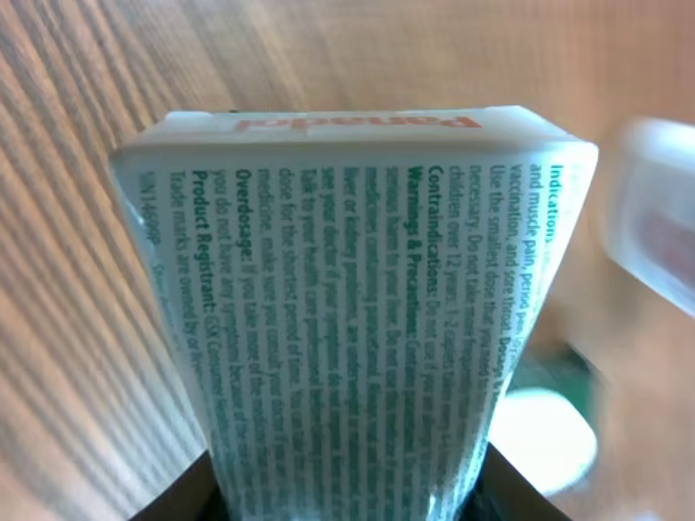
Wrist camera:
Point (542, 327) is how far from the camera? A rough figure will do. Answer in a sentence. The camera's distance to point (542, 327) comes out to 223 mm.
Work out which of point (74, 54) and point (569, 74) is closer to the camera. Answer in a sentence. From the camera's viewpoint, the closer of point (74, 54) and point (569, 74) is point (74, 54).
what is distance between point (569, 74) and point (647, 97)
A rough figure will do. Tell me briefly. Straight-line distance, point (569, 74) to point (647, 97): 39 mm.
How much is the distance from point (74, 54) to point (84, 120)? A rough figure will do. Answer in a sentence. A string stretched from point (74, 54) to point (84, 120) would measure 19 mm.
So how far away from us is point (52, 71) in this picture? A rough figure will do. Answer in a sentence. Along the camera's viewing axis, point (52, 71) is 142 mm out.
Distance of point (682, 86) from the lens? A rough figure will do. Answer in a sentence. Point (682, 86) lies at roughly 186 mm from the camera.
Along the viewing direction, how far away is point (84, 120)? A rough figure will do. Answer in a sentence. The camera sees point (84, 120) at a depth of 149 mm.
